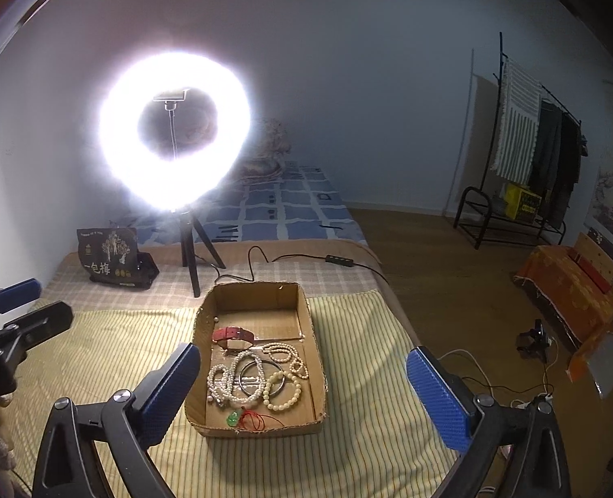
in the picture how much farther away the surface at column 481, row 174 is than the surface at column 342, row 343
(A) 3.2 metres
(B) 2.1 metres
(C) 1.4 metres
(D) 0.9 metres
(C)
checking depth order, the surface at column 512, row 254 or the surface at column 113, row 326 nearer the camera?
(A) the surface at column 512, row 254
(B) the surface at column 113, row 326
(B)
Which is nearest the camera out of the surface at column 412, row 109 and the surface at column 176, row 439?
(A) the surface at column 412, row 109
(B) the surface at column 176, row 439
(B)
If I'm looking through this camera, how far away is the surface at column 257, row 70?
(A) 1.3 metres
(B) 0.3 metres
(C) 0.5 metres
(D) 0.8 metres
(A)
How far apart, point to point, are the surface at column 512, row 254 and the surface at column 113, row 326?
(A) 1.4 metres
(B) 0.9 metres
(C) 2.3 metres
(C)
